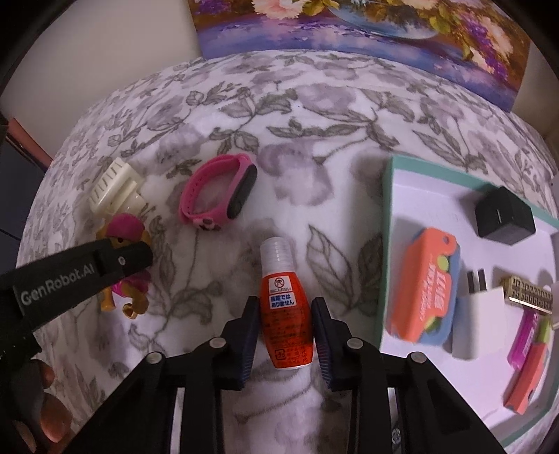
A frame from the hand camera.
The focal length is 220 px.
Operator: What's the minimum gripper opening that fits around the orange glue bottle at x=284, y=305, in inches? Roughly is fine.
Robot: 1
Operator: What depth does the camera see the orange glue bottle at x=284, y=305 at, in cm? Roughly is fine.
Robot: 11
